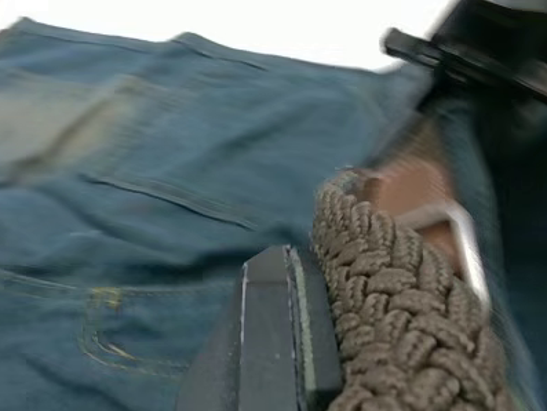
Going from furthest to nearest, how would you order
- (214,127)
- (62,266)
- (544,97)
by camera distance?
(214,127), (62,266), (544,97)

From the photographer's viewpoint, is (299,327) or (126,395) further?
(126,395)

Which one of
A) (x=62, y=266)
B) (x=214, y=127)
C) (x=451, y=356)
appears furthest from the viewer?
(x=214, y=127)

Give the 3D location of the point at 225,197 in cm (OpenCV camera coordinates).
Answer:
(-2.9, -0.4, 32.6)

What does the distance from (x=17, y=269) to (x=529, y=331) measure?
258mm

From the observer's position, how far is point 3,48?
0.528 meters

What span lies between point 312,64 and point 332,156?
0.122m

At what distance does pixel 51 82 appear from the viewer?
0.462 metres

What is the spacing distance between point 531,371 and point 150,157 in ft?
0.860

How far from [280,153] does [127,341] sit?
0.504 ft

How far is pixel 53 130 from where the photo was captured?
16.04 inches

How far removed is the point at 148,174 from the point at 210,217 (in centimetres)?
6.4

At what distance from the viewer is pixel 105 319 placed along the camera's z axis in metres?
0.267

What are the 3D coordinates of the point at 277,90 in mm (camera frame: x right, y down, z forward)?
(2, -84, 406)

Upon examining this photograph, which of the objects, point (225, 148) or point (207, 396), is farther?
point (225, 148)

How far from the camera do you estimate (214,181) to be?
1.116ft

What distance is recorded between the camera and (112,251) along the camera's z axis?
0.301 m

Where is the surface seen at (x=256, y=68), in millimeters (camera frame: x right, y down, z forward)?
(-14, -107, 433)

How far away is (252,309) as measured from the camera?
0.069m

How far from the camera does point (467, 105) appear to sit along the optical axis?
0.216 metres

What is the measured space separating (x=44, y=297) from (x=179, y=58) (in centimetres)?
24.4

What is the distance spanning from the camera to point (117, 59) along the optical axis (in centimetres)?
46.9

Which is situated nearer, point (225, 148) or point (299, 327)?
point (299, 327)
